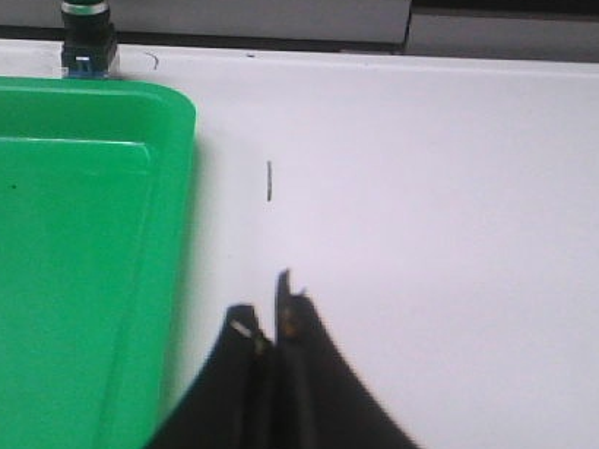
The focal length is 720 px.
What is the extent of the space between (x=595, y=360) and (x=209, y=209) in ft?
0.63

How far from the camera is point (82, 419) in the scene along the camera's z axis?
0.27 m

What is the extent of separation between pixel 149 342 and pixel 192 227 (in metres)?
0.10

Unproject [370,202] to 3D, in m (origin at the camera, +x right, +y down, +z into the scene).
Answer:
(0.038, -0.012, 0.391)

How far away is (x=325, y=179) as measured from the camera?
40.5cm

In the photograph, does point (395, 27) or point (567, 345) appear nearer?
point (567, 345)

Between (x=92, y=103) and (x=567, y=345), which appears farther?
(x=92, y=103)

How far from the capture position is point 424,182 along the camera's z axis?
409mm

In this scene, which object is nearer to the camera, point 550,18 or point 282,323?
point 282,323

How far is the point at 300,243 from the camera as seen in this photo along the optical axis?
0.36 metres

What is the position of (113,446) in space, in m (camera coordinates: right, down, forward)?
(-0.060, 0.071, 0.237)

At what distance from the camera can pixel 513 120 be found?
1.543 feet

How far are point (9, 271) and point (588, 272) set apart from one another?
0.895ft

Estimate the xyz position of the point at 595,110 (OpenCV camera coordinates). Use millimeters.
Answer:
(196, -76, 488)

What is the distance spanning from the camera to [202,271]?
339 mm

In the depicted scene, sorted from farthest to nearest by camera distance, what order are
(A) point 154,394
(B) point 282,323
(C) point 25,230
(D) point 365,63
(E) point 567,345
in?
(D) point 365,63
(C) point 25,230
(E) point 567,345
(A) point 154,394
(B) point 282,323

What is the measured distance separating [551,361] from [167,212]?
0.580ft

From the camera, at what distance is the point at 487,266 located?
35.8 cm

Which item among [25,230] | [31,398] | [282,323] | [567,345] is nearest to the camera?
[282,323]

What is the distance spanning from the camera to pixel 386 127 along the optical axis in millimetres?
453

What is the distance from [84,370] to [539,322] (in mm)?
197

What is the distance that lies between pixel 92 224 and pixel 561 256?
0.764 ft

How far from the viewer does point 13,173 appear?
1.253ft
